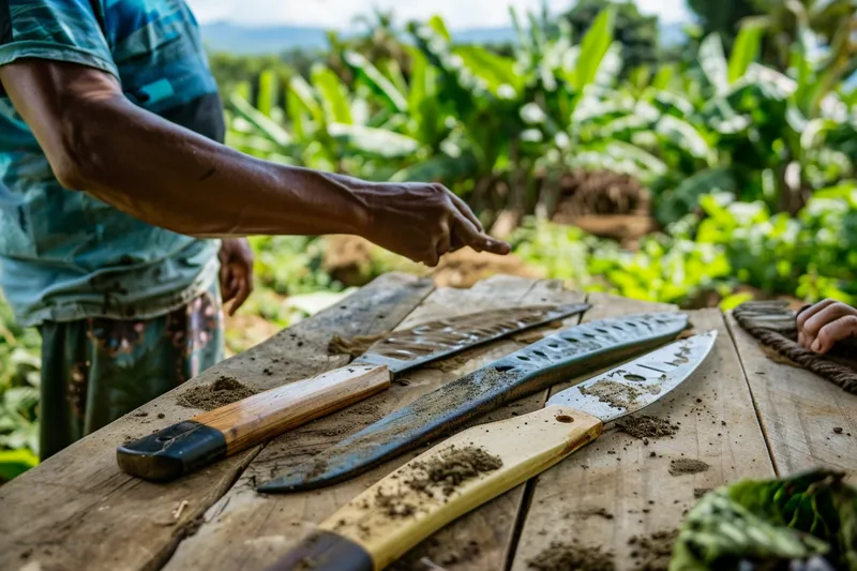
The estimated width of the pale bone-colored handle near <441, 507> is 42mm.
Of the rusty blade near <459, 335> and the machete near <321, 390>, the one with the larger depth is the rusty blade.
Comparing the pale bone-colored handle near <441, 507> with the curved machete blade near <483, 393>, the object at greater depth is the curved machete blade.
